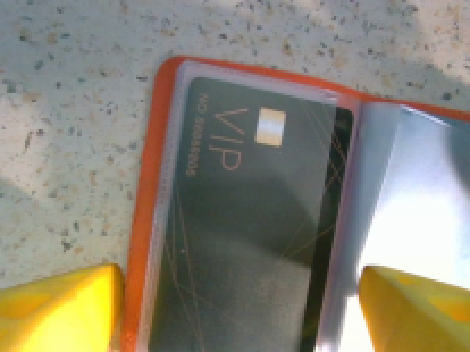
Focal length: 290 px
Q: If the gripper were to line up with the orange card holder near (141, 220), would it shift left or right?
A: left
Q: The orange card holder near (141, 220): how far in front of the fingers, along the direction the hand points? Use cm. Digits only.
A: 0.5
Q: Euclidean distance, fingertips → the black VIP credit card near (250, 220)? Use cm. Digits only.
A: 2.1
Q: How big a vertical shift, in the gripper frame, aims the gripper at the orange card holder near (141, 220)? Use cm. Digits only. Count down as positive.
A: -2.0
